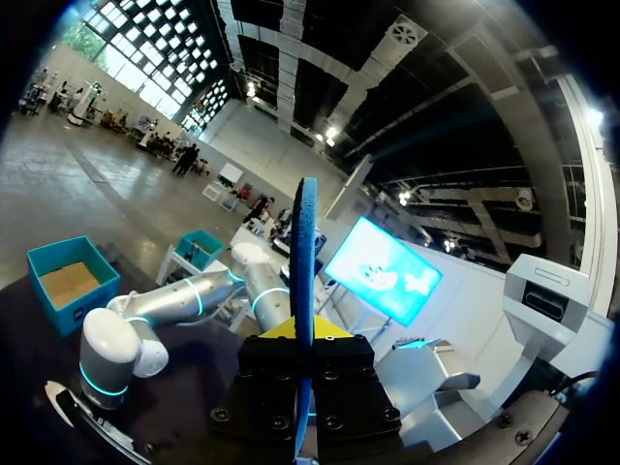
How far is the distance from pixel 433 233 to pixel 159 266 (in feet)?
31.481

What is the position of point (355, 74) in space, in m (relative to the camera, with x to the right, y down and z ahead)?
(1.307, -4.586, 4.296)

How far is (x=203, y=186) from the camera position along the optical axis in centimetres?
739.4

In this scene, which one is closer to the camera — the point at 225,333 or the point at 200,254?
the point at 225,333

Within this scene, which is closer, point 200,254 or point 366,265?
point 200,254

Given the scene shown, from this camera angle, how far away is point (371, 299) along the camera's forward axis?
6.032 feet

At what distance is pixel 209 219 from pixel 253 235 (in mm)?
1910

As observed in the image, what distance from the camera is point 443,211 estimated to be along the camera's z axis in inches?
276.68

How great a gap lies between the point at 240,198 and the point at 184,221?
4.108 m

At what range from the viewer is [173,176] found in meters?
6.059

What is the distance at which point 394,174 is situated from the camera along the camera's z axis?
745.7 cm

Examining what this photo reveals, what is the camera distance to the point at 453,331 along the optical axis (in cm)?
192.0

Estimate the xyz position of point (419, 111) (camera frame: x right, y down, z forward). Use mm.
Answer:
(3151, -3550, 4363)

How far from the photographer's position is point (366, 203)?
27.370 ft

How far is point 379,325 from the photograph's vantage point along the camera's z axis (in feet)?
9.844

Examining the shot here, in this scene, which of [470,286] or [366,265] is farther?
[470,286]

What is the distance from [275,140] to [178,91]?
17.620 feet
